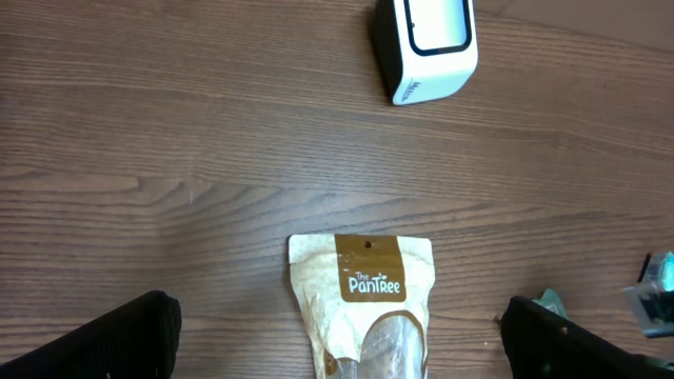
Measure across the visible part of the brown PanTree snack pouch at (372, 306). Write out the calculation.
True size ≈ 12.7 cm
Edge pixels: (300, 306), (427, 306)
Apparent size = 427 - 300 = 127 px
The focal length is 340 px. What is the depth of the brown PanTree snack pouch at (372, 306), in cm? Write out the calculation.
Distance = focal length · true size / apparent size = 340 · 12.7 / 127 = 34.0 cm
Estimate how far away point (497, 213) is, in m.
0.399
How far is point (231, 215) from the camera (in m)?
0.327
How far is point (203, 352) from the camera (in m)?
0.300
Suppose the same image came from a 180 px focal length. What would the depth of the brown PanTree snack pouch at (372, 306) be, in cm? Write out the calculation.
Distance = focal length · true size / apparent size = 180 · 12.7 / 127 = 18.0 cm
